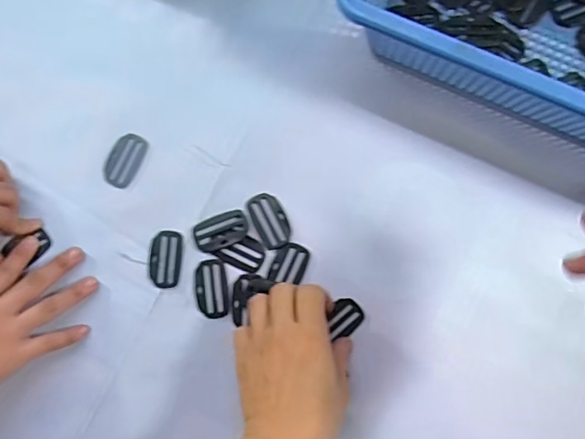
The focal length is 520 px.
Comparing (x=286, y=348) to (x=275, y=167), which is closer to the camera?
(x=286, y=348)

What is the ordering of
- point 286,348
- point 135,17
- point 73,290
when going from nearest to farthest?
point 286,348 < point 73,290 < point 135,17

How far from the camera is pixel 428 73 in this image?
0.426 metres

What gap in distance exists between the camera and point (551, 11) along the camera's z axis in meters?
0.432

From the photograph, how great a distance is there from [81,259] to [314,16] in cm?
28.1

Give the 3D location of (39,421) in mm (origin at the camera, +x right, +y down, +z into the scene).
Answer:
(-205, 163, 409)

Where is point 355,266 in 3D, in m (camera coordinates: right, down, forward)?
(0.050, 0.038, 0.417)

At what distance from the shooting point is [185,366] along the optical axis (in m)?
0.407

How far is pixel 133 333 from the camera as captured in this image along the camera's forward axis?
415 mm

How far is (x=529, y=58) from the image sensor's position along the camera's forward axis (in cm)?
42.9

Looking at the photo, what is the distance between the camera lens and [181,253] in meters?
0.422

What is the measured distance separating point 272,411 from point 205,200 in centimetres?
18.2

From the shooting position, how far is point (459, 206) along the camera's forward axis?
413 mm

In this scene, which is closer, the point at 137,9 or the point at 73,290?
the point at 73,290

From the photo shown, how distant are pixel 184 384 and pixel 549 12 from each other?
16.59 inches

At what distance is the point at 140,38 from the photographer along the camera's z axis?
0.447m

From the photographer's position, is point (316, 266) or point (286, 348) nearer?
point (286, 348)

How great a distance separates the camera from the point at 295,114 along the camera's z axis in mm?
428

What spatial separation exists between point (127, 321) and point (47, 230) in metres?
0.105

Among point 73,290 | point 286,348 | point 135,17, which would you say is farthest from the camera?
point 135,17

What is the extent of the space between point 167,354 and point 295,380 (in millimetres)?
130

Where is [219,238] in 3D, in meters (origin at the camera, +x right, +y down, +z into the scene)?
(-0.060, 0.016, 0.421)

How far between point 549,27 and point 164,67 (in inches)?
12.64
